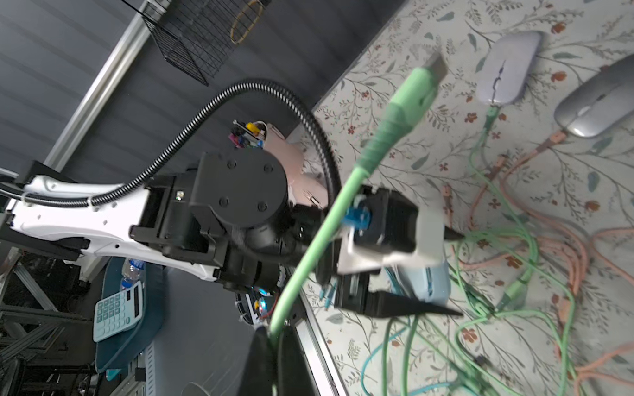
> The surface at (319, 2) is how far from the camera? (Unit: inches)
approximately 24.2 in
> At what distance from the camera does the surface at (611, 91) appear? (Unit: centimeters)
approximately 38.0 cm
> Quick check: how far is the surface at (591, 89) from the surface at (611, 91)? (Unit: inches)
approximately 0.7 in
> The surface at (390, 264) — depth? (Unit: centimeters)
approximately 20.9 cm
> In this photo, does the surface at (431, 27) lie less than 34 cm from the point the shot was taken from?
no
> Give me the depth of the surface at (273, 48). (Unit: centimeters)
approximately 63.5 cm
